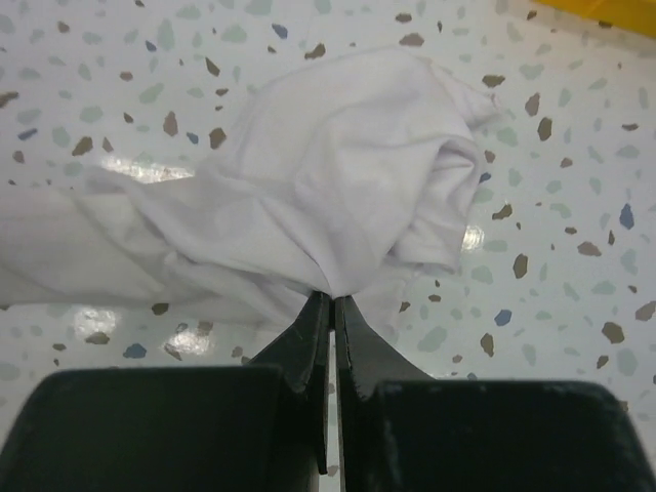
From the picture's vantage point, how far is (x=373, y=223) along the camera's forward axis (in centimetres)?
28.8

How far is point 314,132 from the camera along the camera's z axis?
1.016ft

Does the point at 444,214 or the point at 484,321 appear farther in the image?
the point at 484,321

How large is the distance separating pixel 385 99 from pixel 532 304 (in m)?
0.208

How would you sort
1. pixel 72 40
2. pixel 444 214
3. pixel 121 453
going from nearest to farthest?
pixel 121 453
pixel 444 214
pixel 72 40

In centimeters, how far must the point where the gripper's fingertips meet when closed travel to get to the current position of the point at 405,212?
15.6

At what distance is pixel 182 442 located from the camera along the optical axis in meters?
0.030

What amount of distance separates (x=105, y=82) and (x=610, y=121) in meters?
0.429

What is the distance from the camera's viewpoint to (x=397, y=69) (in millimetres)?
315

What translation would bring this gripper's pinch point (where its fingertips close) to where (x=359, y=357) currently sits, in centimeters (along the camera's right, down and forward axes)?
(0.6, 0.4, -6.5)

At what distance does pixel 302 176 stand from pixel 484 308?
184 millimetres

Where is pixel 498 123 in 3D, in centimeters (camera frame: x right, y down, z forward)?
(13.8, -10.9, 34.0)

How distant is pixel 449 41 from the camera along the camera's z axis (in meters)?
0.341

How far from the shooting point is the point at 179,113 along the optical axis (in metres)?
0.332

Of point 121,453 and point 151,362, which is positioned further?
point 151,362

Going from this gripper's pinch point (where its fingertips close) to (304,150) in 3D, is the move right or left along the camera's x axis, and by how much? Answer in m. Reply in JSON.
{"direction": "left", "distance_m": 0.022}

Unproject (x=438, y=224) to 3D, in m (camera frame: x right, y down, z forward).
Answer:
(0.078, -0.021, 0.308)

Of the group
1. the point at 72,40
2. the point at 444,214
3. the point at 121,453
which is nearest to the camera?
the point at 121,453

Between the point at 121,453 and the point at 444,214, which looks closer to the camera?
the point at 121,453

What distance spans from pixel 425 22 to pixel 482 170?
13.6 cm

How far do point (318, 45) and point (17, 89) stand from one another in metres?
0.251

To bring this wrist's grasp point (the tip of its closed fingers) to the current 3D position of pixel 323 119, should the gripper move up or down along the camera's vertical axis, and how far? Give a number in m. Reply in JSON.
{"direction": "up", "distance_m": 0.120}

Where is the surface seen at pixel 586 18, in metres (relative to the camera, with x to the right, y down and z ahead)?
(0.216, -0.201, 0.344)

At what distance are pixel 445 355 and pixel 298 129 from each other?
0.217m

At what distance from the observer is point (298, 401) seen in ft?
0.139

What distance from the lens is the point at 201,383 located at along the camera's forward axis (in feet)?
0.108

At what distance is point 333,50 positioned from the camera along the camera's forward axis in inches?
13.28
